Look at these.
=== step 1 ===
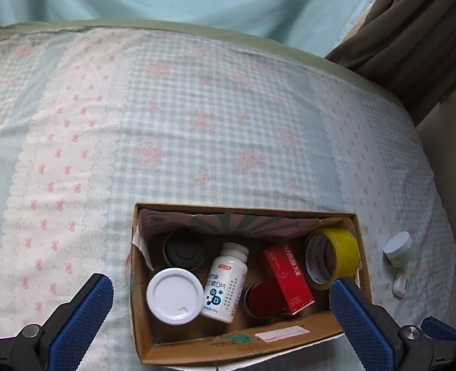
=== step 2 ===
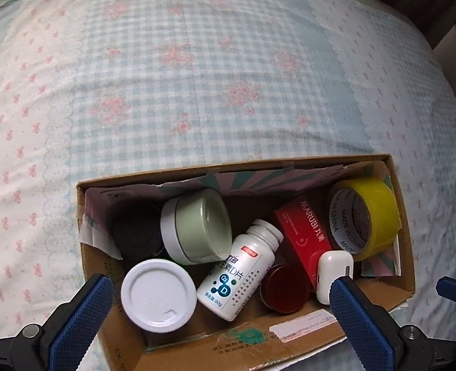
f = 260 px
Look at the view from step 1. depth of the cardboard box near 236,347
Approximately 25.2 centimeters.
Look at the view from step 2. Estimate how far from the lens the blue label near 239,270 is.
Approximately 23.7 centimeters.
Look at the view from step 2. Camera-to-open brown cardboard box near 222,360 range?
Approximately 18.5 centimeters.
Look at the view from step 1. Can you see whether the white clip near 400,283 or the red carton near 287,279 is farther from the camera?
The white clip.
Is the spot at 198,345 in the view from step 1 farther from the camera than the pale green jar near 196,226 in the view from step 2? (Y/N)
Y.
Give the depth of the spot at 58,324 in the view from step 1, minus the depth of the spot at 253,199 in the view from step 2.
-23.3 centimeters.
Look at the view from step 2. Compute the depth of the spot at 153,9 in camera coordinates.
Approximately 34.4 centimeters.
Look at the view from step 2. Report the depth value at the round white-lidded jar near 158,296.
Approximately 20.8 centimeters.
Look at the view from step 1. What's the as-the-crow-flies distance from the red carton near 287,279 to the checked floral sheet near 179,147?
Approximately 26.9 centimeters.
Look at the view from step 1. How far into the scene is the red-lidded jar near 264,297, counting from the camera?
Approximately 32.7 centimeters.
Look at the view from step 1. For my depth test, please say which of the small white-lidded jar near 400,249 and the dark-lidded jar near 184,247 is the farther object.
The small white-lidded jar.
